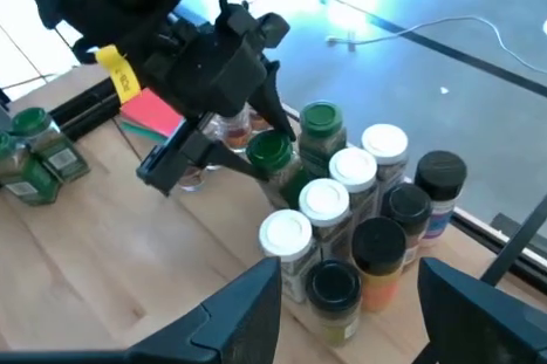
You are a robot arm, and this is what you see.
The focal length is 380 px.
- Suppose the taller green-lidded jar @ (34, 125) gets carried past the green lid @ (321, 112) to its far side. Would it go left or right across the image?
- right
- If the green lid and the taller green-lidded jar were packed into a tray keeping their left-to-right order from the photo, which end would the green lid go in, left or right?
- right
